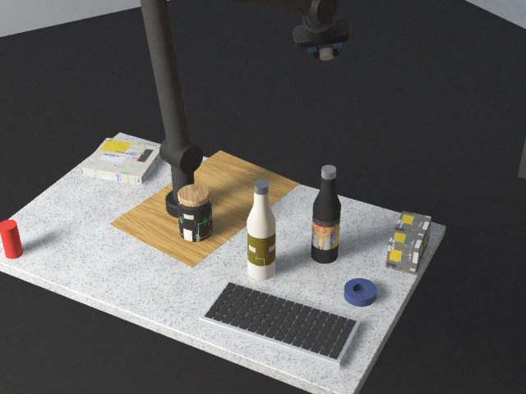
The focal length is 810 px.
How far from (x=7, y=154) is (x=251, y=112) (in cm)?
106.4

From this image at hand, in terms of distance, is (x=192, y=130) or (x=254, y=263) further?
(x=192, y=130)

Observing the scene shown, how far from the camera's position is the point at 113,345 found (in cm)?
244.8

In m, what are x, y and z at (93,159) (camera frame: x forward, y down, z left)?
(2.075, -0.096, 0.437)

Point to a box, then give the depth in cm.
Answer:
(122,161), 206.8 cm

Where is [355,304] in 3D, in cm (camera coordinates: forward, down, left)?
(166.0, 22.1, -19.1)

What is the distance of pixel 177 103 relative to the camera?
68.26 inches

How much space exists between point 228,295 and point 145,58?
2.61m

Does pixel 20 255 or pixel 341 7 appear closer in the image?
pixel 20 255

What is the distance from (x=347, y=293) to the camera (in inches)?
65.59

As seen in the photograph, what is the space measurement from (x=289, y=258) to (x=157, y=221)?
336 millimetres

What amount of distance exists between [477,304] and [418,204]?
1.833ft

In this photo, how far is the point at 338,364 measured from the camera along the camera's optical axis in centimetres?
151.5

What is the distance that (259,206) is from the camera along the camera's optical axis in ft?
5.36

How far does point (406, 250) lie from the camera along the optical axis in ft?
5.62

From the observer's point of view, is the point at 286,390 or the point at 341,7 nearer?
the point at 286,390

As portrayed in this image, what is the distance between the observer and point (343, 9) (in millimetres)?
4580

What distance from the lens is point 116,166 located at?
204.9 cm
